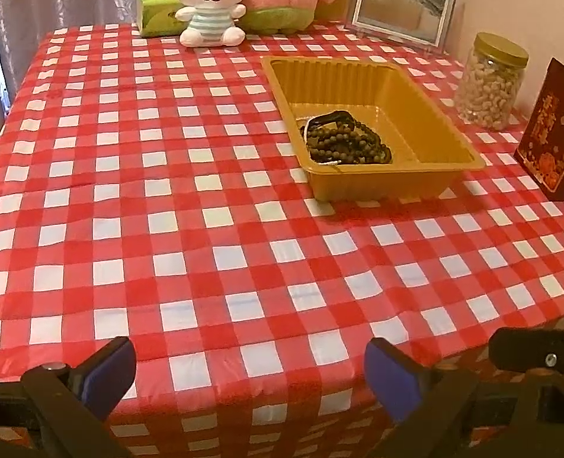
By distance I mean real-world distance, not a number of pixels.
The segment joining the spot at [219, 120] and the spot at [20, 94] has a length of 31.5 cm.
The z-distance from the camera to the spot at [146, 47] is 71.9 cm.
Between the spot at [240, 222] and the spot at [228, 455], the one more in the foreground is the spot at [228, 455].
